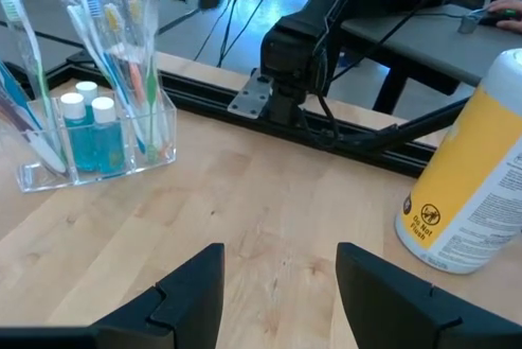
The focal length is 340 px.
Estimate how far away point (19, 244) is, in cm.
33.4
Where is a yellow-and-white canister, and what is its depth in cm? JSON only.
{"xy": [506, 160], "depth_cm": 28.8}
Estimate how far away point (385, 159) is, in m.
0.505
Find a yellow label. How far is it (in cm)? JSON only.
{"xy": [488, 128], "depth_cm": 29.1}
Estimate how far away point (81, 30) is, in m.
0.373
